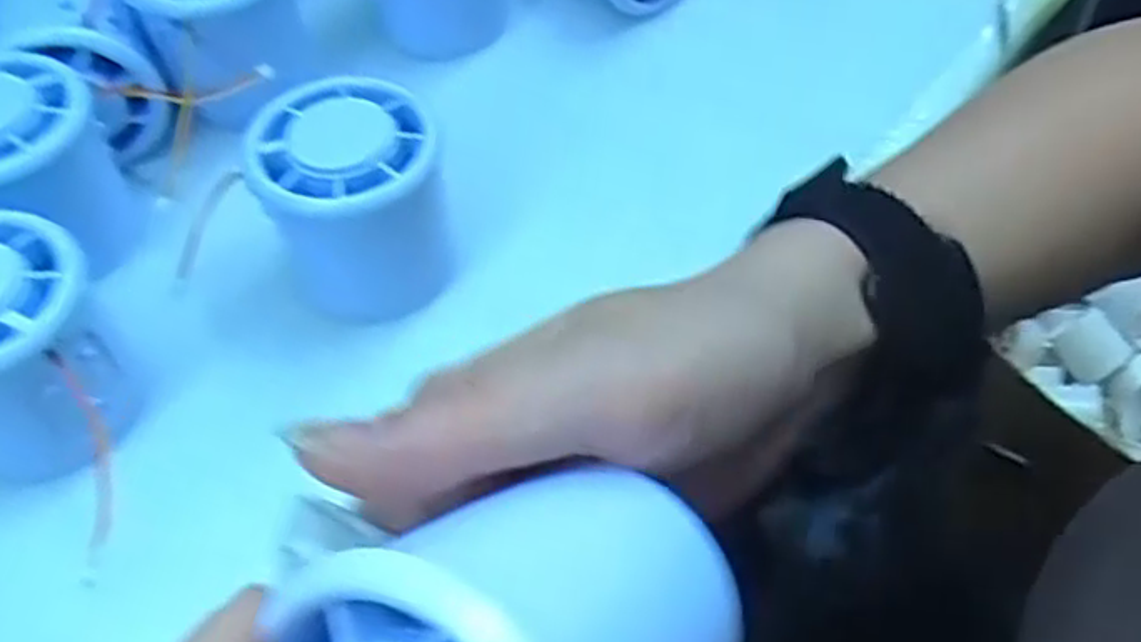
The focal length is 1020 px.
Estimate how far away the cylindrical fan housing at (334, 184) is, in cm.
31.2
